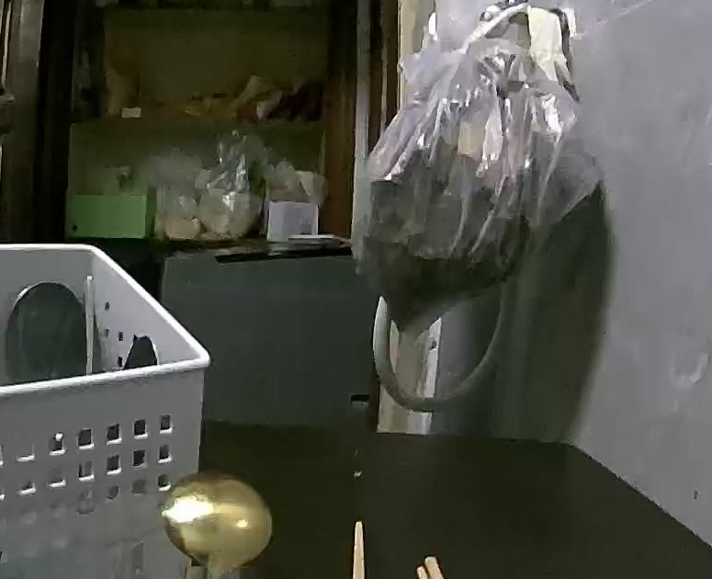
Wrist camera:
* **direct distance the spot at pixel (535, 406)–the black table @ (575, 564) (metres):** 0.40
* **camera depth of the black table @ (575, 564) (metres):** 0.39
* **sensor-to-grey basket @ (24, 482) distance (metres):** 0.17
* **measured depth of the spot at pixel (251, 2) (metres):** 2.00
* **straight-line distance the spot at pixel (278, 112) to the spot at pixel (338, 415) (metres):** 1.10
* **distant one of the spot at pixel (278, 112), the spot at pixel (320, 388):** spot at pixel (278, 112)
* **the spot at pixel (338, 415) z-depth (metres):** 1.29
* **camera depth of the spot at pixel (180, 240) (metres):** 2.02
